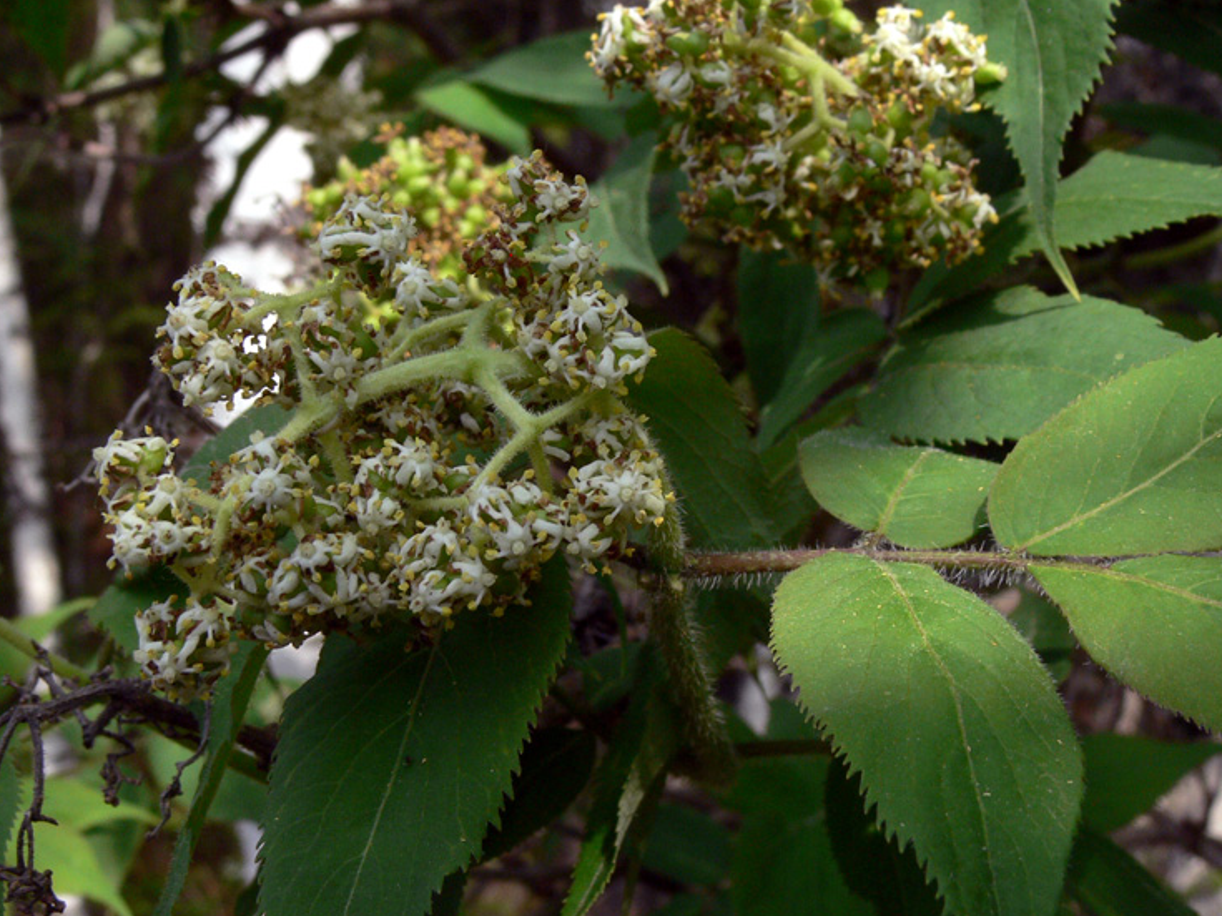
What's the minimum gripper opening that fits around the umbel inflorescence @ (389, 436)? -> 2.9 in.
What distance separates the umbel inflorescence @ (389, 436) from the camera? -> 8.1 in.
